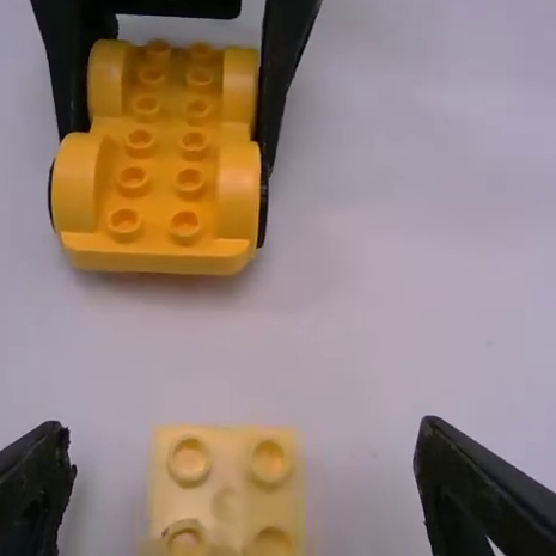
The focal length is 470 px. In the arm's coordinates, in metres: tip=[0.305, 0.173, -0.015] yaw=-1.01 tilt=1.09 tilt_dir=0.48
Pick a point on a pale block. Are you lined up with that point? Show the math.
Pale block: pixel (227, 490)
Going straight down, the gripper lands at: (239, 452)
Gap right in the picture ≈ -0.003 m
Gap up in the picture ≈ -0.008 m
Picture right, in the arm's axes = (cos(yaw), sin(yaw)) = (cos(-1.01), sin(-1.01)) = (0.532, -0.847)
Picture up, in the arm's axes = (-sin(yaw), cos(yaw)) = (0.847, 0.532)
Move = gap right × picture right + gap up × picture up = -0.003 × (0.532, -0.847) + (-0.008) × (0.847, 0.532) = (-0.008, -0.002) m
Target = tip + move = (0.305, 0.173) + (-0.008, -0.002) = (0.297, 0.171) m
Length of the move = √((-0.008)² + (-0.002)²) = 0.008 m
Lined up (within 0.02 m)? 0.008 < 0.02, so yes
